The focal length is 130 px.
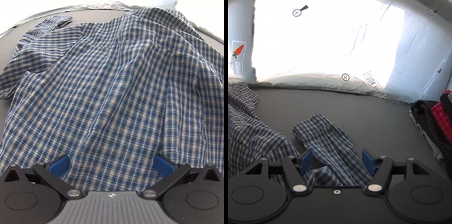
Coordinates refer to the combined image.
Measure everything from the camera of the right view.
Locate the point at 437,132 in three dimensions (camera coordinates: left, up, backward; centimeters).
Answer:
(-28.3, -5.4, -29.2)

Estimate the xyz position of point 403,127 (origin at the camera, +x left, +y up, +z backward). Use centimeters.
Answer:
(-20.9, -5.1, -38.5)

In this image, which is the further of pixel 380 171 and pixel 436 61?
pixel 436 61

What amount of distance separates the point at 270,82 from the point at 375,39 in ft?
1.35

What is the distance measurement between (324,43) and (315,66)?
8.9 centimetres

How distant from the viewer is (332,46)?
0.39 meters

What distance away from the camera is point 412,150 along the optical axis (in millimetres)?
311

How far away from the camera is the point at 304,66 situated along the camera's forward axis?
1.385ft

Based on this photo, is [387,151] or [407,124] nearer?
[387,151]

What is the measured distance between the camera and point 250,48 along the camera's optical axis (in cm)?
33.6

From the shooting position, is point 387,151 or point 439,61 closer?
point 387,151

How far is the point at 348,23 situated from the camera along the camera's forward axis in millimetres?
335

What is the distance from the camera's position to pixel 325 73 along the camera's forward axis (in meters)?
0.46

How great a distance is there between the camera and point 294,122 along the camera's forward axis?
33.7 centimetres

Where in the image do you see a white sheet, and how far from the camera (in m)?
(327,51), 0.400 m

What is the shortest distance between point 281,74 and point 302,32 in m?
0.18

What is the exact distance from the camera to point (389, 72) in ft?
1.52

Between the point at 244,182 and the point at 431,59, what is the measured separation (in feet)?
1.99
